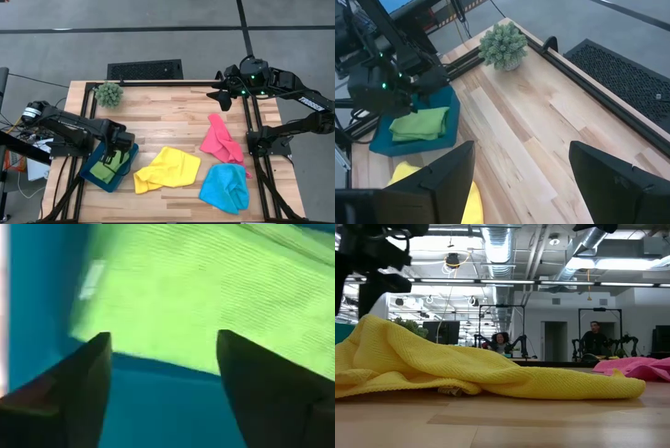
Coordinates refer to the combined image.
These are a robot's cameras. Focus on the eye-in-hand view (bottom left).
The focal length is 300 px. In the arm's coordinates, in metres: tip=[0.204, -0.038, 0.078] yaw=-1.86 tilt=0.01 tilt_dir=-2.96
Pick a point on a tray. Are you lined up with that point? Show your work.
Tray: at (40, 234)
Where the gripper would land: (153, 293)
Gap right in the image ≈ -0.058 m
Gap up in the image ≈ 0.031 m
Image right, in the arm's axes = (cos(yaw), sin(yaw)) = (cos(-1.86), sin(-1.86)) = (-0.285, -0.958)
Image up, in the arm's axes = (-sin(yaw), cos(yaw)) = (0.958, -0.285)
Move = gap right · image right + gap up · image up = -0.058 · (-0.285, -0.958) + 0.031 · (0.958, -0.285) = (0.046, 0.047) m
Goal = tip + move = (0.204, -0.038) + (0.046, 0.047) = (0.250, 0.009) m
Length of the move = √(0.046² + 0.047²) = 0.066 m
Lined up (within 0.02 m)? 0.066 ≥ 0.02, so no
